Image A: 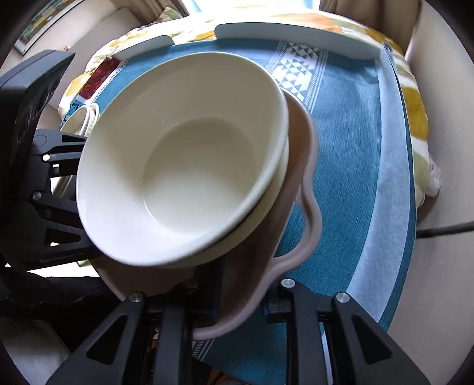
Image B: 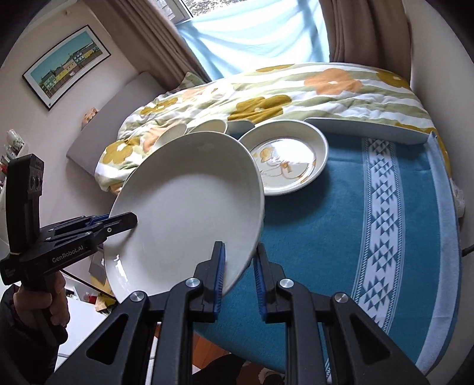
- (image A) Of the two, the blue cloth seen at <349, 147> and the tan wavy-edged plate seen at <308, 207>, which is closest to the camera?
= tan wavy-edged plate
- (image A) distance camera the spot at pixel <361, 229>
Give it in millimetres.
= 110
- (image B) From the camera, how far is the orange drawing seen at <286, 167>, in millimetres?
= 285
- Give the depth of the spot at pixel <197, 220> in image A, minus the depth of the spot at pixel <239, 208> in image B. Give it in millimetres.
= -34
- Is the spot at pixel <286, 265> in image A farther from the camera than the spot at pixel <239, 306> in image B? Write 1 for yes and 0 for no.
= 0
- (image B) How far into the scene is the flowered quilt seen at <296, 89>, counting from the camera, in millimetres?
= 696
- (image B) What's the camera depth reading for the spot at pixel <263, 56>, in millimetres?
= 1044
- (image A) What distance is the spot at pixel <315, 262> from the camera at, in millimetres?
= 113
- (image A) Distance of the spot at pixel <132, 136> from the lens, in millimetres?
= 103
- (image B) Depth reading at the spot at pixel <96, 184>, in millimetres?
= 1086
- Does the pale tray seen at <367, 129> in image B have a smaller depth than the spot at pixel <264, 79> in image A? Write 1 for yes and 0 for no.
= 0
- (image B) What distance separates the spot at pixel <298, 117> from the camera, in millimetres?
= 576
